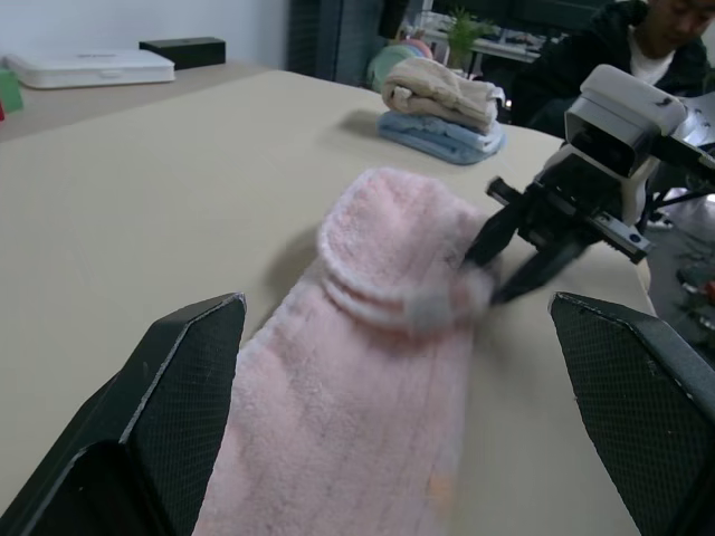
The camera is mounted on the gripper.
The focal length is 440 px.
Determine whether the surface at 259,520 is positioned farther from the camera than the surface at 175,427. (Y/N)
Y

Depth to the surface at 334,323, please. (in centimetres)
25.3

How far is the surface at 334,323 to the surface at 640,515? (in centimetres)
19.3

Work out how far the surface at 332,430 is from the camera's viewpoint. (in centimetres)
19.9

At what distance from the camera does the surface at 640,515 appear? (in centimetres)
6.9

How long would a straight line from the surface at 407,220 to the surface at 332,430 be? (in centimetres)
16.8

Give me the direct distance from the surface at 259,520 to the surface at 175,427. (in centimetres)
11.7

